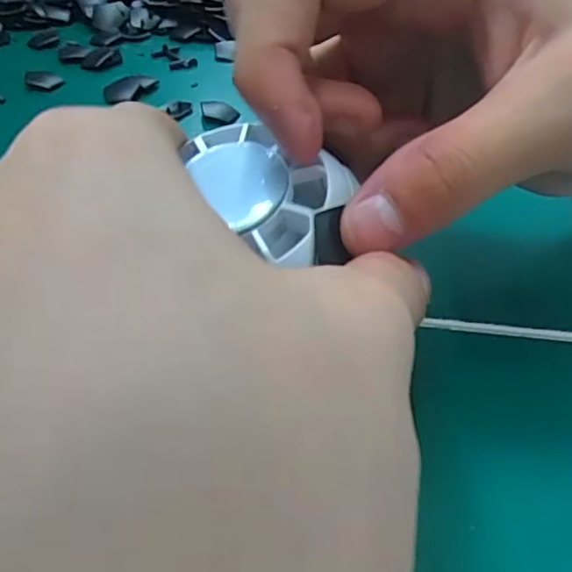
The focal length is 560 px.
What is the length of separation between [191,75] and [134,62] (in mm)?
36

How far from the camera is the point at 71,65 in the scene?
30.6 cm

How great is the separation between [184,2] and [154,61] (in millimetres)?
52

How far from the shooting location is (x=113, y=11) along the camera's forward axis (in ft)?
1.114

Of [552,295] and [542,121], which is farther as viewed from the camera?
[552,295]

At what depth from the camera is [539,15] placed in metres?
0.117

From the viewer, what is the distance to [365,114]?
0.424 ft

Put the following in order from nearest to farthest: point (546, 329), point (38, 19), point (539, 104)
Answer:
point (539, 104) → point (546, 329) → point (38, 19)

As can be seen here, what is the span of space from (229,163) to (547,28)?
2.95 inches

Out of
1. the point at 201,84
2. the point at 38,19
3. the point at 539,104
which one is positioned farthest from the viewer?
the point at 38,19

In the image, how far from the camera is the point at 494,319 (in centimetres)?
18.0

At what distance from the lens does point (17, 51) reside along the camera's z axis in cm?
31.8

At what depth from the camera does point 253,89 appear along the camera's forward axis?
0.111 meters

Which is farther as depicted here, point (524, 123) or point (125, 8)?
point (125, 8)

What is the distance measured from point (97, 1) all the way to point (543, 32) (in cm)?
31.1

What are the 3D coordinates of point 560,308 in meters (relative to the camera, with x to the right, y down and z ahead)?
(0.088, 0.007, 0.179)

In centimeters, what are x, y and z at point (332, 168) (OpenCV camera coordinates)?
(1.1, -2.8, 13.1)

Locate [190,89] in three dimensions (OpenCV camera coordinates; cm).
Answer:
(-5.0, -10.4, 29.5)

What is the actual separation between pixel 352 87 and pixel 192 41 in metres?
0.240

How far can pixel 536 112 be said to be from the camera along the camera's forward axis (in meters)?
0.110

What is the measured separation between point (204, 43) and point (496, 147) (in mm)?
266

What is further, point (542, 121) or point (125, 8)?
point (125, 8)

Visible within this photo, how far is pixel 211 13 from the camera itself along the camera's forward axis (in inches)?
13.34
